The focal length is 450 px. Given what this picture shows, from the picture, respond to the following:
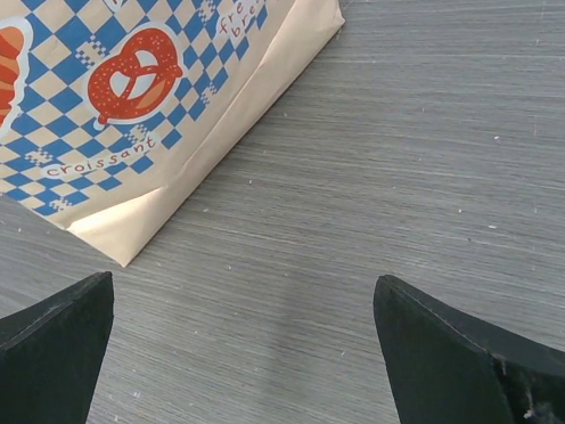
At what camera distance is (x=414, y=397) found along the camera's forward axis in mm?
114

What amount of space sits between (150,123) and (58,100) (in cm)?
6.0

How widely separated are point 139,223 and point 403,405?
0.249 meters

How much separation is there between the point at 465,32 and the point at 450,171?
0.116 meters

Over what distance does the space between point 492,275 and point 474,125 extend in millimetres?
106

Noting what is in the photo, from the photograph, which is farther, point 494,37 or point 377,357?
point 494,37

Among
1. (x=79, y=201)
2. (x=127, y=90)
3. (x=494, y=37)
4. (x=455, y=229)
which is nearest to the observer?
(x=127, y=90)

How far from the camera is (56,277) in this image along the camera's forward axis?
14.73 inches

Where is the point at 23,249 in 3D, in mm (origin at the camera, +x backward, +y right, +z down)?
(-398, -242, 34)

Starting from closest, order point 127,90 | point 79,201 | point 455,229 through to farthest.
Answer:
1. point 127,90
2. point 79,201
3. point 455,229

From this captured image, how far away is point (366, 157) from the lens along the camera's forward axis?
1.096ft

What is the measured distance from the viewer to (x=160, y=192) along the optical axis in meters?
0.318

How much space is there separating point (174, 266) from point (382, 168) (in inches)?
6.79

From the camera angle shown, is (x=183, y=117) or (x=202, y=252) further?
(x=202, y=252)

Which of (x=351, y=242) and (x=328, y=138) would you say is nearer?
(x=351, y=242)

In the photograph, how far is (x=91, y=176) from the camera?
0.863ft

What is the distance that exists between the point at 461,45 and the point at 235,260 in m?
0.233

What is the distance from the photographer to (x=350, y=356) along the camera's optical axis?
284 mm

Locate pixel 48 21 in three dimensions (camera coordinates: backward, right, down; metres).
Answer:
(-0.178, -0.096, -0.078)

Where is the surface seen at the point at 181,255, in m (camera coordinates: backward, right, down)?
(-0.347, -0.079, 0.035)

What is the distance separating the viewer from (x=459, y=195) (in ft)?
0.998

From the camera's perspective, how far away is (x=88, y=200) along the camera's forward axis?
0.916 ft

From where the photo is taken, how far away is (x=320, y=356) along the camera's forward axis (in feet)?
0.948
